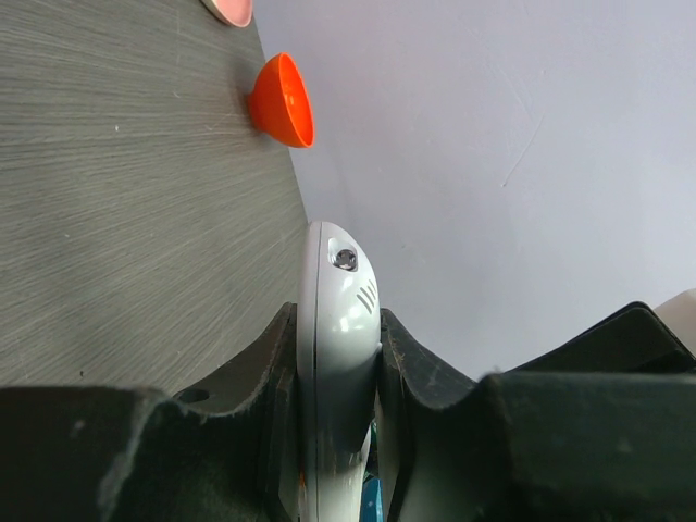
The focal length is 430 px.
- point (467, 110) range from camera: 0.62 metres
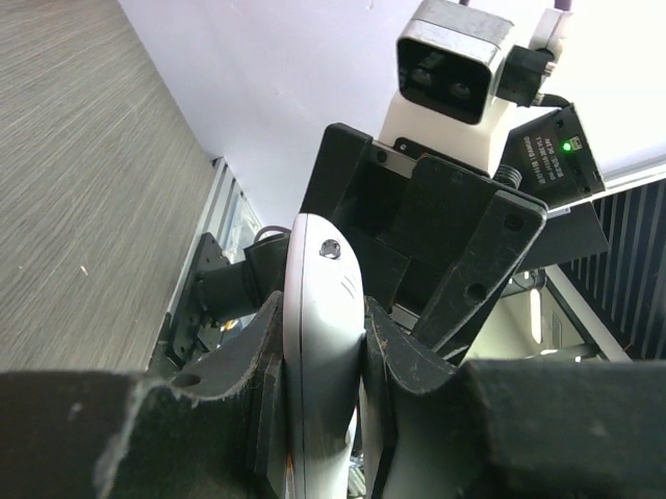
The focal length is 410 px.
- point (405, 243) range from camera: 0.20 metres
